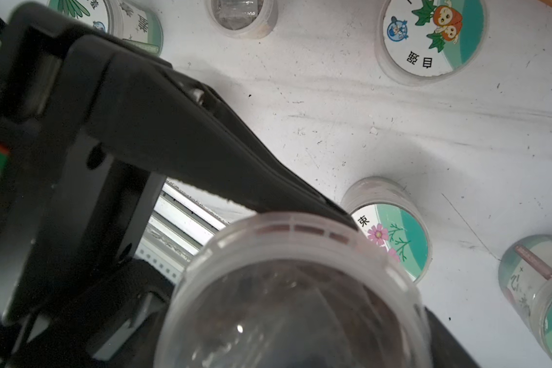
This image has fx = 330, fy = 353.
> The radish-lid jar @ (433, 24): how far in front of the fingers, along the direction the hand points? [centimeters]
21.1
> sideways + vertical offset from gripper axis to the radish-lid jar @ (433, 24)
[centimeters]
right: 11.1 / up: 5.0
